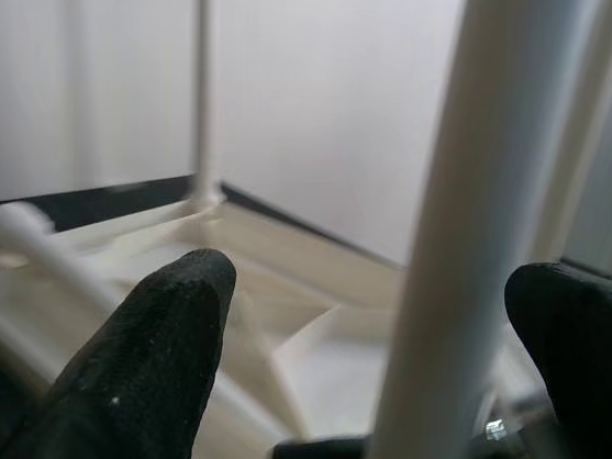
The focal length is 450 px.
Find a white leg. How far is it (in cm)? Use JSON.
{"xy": [483, 182], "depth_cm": 9.0}
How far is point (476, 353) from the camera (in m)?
0.099
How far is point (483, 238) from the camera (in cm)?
9.3
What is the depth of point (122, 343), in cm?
6.3
